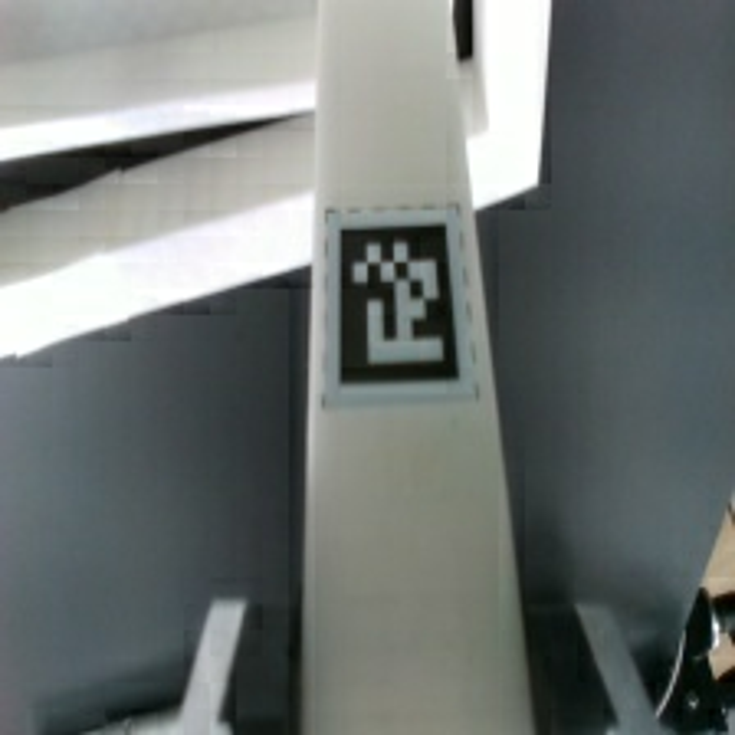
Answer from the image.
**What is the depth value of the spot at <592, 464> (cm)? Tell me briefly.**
Looks like 35.0 centimeters.

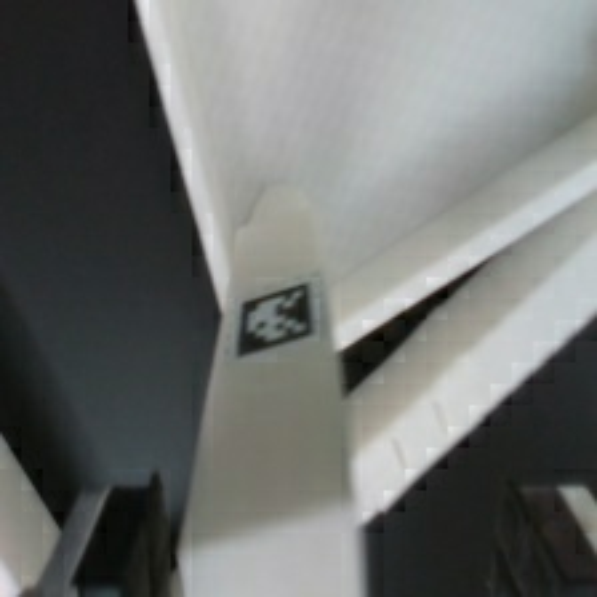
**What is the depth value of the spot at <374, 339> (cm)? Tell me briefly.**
Looks like 21.2 centimeters.

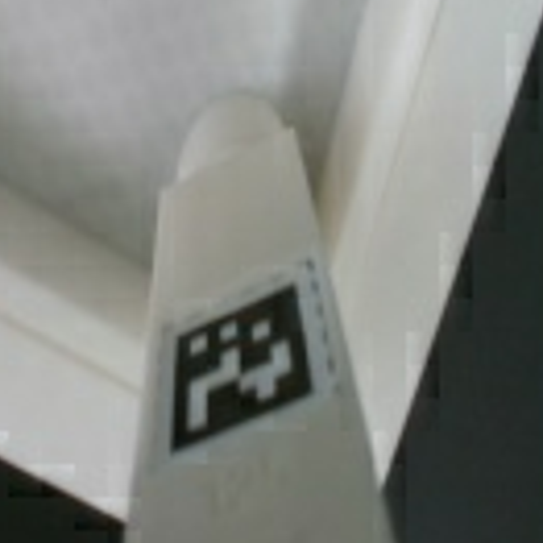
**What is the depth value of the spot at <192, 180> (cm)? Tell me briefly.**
Looks like 14.2 centimeters.

